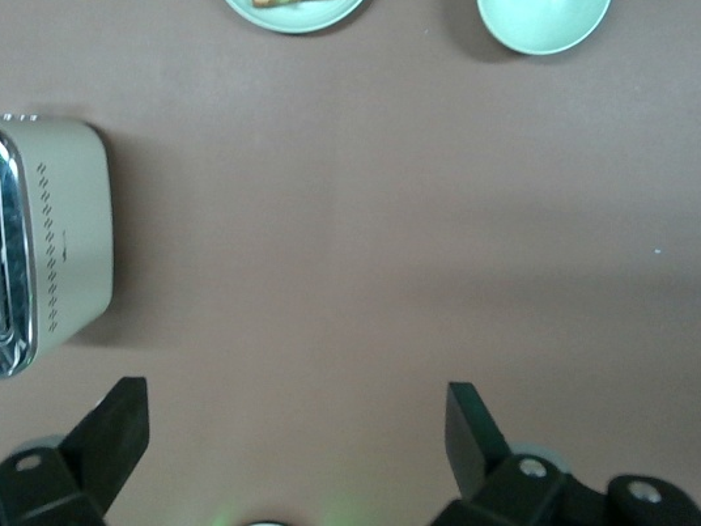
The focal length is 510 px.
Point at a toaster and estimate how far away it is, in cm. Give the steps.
Location: (9, 221)
Edges: (9, 114), (9, 376)
Apparent span = 376 - 114 = 262 px
Actual span ≈ 25.2 cm
Depth = focal length * actual span / apparent span = 510 * 25.2 / 262 = 49.1 cm
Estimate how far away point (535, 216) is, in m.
0.602
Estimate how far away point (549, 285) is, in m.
0.616
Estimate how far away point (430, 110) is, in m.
0.588
